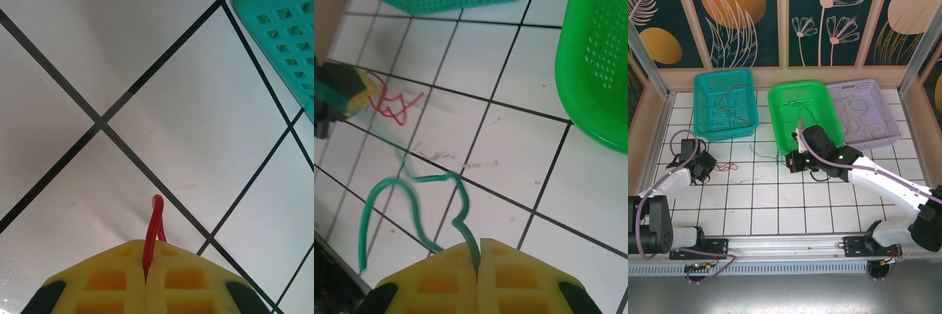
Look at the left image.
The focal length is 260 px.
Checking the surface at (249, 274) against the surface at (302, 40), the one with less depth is the surface at (302, 40).
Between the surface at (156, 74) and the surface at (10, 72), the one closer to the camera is the surface at (10, 72).
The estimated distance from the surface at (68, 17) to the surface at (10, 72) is 3.5 cm.
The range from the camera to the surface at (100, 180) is 12.5 cm.
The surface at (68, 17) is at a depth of 10.9 cm.
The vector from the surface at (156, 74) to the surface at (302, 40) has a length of 7.4 cm.
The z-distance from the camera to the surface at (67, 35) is 11.0 cm.
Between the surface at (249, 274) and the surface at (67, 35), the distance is 18.8 cm.
